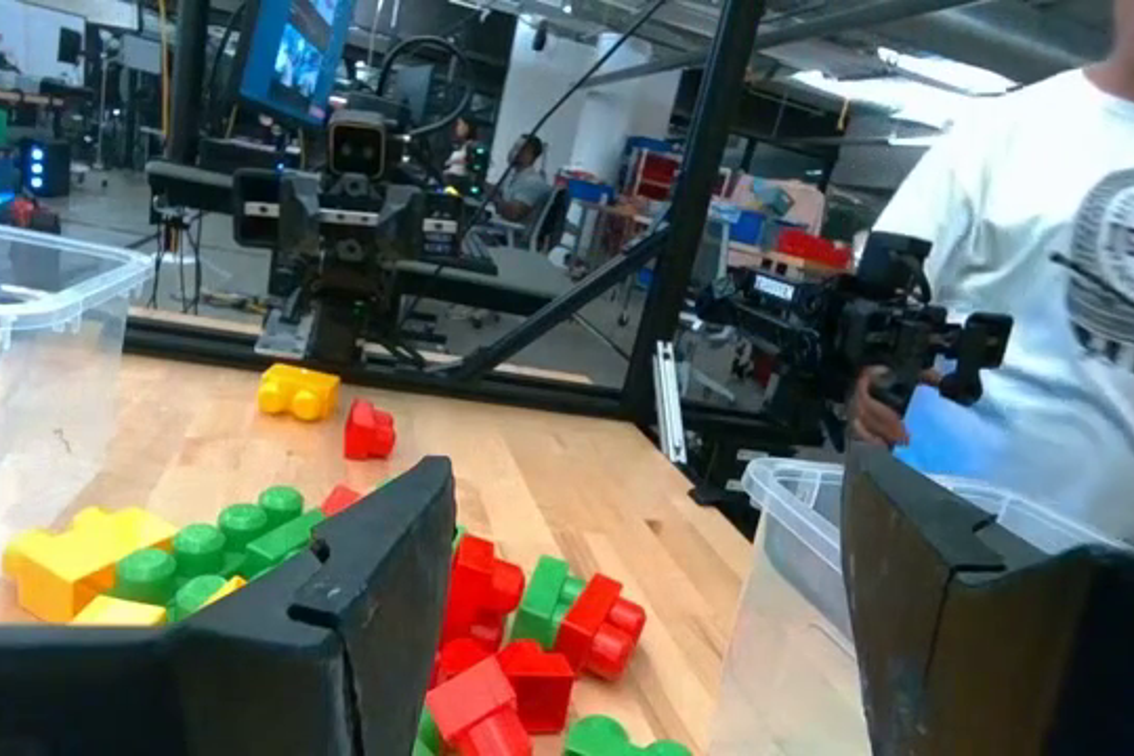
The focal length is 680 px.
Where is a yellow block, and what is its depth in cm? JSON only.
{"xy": [59, 568], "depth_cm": 32.6}
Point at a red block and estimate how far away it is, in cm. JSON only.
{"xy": [372, 437], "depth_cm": 57.6}
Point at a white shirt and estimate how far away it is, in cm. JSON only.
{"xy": [1044, 198], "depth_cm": 70.2}
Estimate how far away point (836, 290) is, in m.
0.61
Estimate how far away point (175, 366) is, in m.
0.69
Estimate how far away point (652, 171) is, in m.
4.85
